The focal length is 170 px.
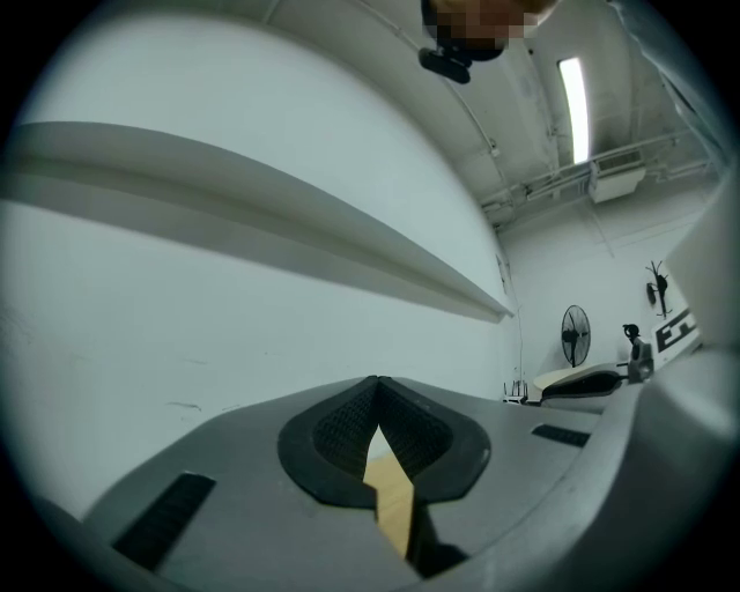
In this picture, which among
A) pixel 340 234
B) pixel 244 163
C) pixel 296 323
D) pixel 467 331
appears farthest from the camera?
pixel 467 331

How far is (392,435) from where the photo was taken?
0.284 ft

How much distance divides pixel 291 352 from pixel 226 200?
1.374ft

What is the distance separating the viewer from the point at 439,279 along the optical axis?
2.918ft

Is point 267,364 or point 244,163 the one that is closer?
point 244,163

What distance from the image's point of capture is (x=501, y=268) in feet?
7.373

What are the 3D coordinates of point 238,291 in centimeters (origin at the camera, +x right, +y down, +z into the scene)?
(-30.0, -0.7, 34.0)

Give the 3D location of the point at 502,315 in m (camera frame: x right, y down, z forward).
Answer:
(1.898, 0.292, 2.175)

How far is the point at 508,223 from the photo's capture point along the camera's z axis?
286.9 cm

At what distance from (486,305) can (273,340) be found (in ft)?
6.152

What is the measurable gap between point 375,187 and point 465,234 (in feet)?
2.868

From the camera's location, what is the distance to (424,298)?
848 millimetres

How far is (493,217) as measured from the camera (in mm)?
2693

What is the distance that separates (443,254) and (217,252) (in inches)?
29.63

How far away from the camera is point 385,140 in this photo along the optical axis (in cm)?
60.0

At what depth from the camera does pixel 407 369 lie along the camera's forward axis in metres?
0.663

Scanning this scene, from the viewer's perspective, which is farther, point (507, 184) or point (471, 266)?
point (507, 184)

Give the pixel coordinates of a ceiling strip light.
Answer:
(574, 103)
